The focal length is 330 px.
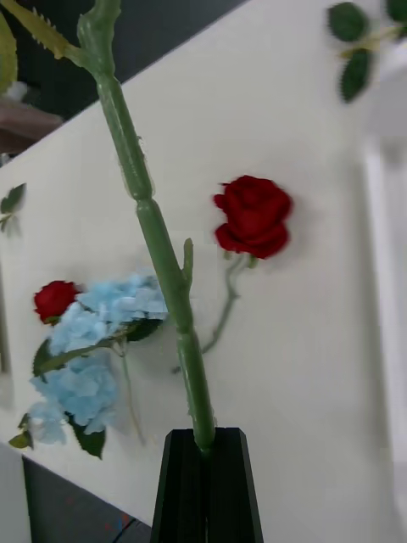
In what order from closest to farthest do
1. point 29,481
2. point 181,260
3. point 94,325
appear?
point 94,325
point 181,260
point 29,481

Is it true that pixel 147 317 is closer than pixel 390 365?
No

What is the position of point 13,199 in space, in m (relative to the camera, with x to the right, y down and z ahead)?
(-0.428, -0.169, 0.764)

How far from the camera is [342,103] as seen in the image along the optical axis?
1.078 ft

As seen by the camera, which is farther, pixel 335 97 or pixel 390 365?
pixel 335 97

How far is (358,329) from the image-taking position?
1.100 feet

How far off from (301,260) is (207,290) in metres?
0.135

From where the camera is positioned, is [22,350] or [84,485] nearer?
[84,485]

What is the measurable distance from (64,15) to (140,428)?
2.224 m

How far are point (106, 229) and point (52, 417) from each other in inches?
12.19

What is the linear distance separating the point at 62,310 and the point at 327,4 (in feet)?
1.847

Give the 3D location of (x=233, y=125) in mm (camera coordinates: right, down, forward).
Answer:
(42, -180, 405)

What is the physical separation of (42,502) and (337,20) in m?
3.187

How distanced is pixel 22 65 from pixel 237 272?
2.523 meters

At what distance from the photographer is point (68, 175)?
630mm

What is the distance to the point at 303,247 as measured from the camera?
364 mm

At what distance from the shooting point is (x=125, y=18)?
1.575 metres

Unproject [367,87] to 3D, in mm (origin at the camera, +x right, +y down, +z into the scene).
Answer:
(160, -176, 313)

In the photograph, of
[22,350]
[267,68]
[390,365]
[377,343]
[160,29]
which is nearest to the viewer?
[390,365]

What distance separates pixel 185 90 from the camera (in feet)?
1.464

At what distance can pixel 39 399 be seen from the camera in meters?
0.769

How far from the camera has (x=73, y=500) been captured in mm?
2196

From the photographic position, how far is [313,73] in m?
0.343
